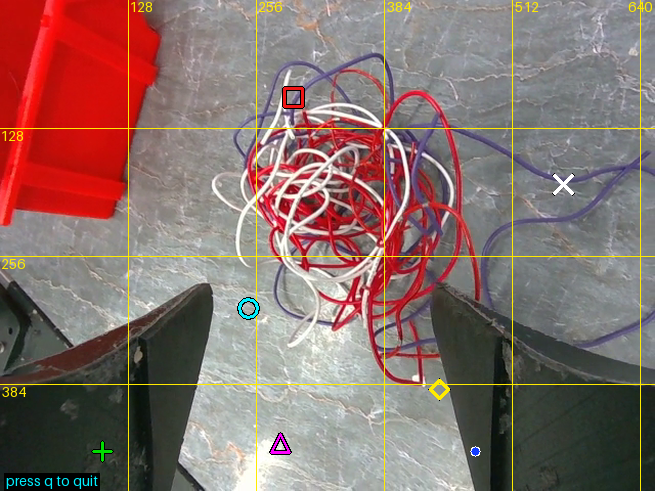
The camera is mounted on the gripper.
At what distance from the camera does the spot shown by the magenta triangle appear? ~9.4 in
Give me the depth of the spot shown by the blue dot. ~4.3 in
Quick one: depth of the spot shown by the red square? ~9.7 in
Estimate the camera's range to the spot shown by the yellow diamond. ~7.9 in
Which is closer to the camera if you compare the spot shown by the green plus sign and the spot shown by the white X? the spot shown by the green plus sign
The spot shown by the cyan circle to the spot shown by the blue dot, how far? ~6.7 in
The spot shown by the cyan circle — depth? ~10.0 in
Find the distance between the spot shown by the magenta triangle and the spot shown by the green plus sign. ~7.1 in
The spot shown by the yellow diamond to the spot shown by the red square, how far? ~7.3 in
